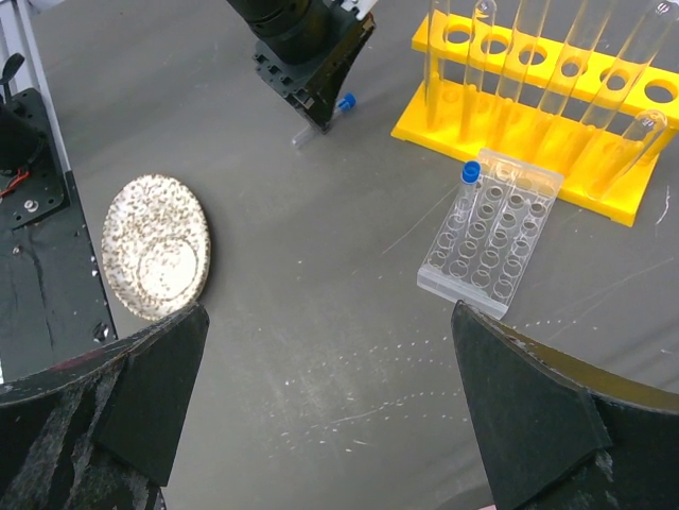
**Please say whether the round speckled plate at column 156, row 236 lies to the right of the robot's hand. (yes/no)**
No.

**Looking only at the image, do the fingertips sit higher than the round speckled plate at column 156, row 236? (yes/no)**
No.

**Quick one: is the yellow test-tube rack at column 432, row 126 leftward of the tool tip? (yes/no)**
No.

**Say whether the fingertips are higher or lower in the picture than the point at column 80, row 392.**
The fingertips are higher in the picture.

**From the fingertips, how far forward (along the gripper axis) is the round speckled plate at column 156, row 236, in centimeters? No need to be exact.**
Something like 21 centimeters.

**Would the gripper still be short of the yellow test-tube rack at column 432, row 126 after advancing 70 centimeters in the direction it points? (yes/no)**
No.

